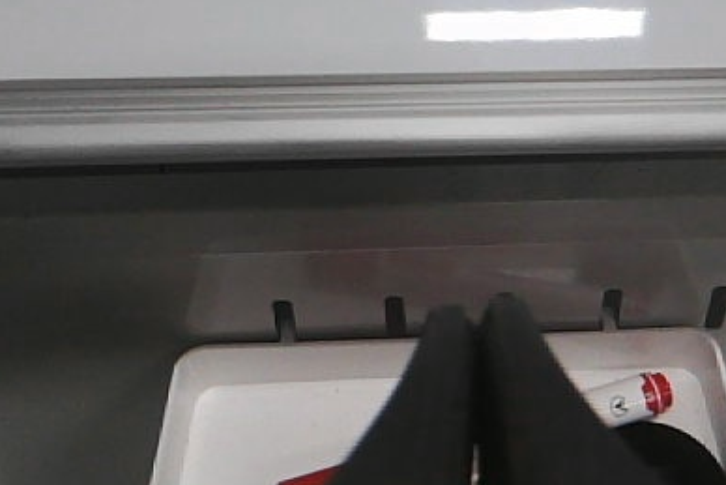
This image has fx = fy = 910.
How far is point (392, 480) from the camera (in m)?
0.075
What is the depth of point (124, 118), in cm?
22.7
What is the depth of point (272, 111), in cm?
22.9
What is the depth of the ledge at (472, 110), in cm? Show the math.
Physical size: about 1.9 cm
Endpoints: (472, 78), (474, 154)
Apparent size = sqrt((474 - 472)^2 + (154 - 78)^2) = 76 px
Distance = focal length * physical size / apparent size = 910 * 1.9 / 76 = 22.8 cm
